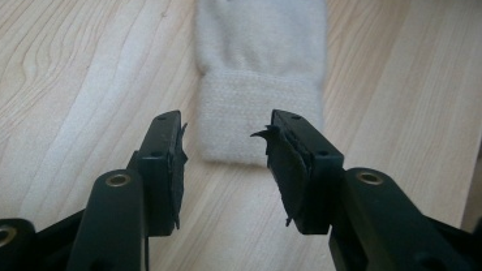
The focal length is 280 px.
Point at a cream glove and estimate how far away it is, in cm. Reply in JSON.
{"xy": [259, 61], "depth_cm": 16.5}
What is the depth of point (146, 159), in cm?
7.9
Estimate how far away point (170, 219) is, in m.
0.085
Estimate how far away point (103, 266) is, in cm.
5.3
